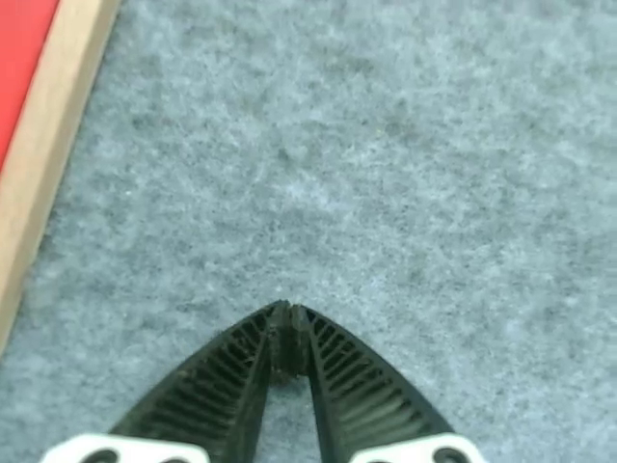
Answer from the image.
Query: Now find how far the spot at 535,370 is from the spot at 15,35. In centimetres, please.
Result: 16.4 centimetres
Query: What is the depth value of the spot at 387,144, in centimetres?
Result: 12.3 centimetres
Query: Please report the distance between the lens and the spot at 372,43. In centimetres, please.
Result: 12.2 centimetres
Query: i need the depth for the spot at 82,228
In centimetres, please.
Result: 11.5 centimetres
Query: Compute the depth of the spot at 233,394 in camera coordinates. In centimetres, please.
Result: 8.9 centimetres
